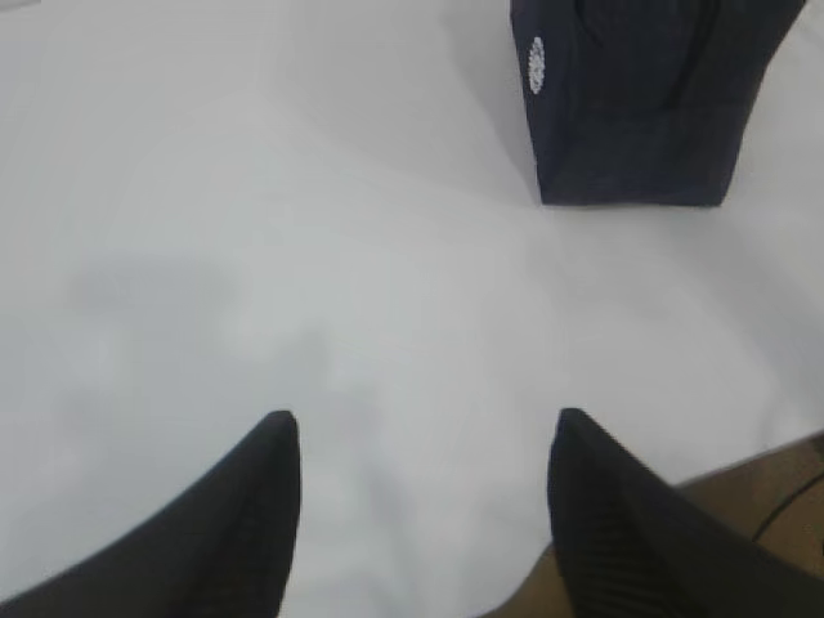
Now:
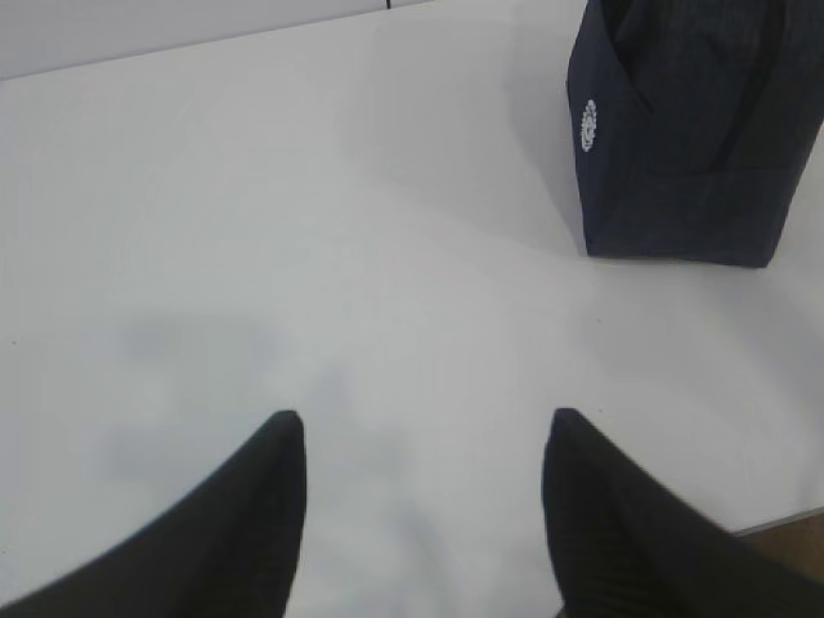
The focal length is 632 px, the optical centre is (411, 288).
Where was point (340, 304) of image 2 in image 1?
[290, 272]
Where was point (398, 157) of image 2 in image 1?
[340, 109]
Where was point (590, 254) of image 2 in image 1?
[545, 202]
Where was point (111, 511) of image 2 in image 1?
[64, 509]
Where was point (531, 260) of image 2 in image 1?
[485, 212]
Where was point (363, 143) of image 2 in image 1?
[301, 96]
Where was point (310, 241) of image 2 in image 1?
[253, 206]
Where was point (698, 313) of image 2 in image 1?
[655, 256]
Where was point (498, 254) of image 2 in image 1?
[452, 208]
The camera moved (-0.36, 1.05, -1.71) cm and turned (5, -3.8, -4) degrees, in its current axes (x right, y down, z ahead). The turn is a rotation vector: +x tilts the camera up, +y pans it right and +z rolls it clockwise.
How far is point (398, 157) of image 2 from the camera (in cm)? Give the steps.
Same point in image 1: (340, 109)
Lens distortion: small
With the camera's turn undone = (340, 109) rotated by (-5, 3.8, 4) degrees = (394, 165)
Disparity in y = 165 - 157 = 8 px, too small to triangulate
Depth ≈ 51.9 cm
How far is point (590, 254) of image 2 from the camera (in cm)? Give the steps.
Same point in image 1: (545, 202)
Lens distortion: small
With the camera's turn undone = (545, 202) rotated by (-5, 3.8, 4) degrees = (592, 268)
Disparity in y = 268 - 254 = 14 px
Pixels from centre = 268 - 288 = -20 px
Depth = (focal length * move down - pixels from centre * move ahead) / disparity = (632 * 1.05 - (-20) * (-1.71)) / 14 = (663.6 - 34.2) / 14 = 629.4 / 14 = 45.0 cm
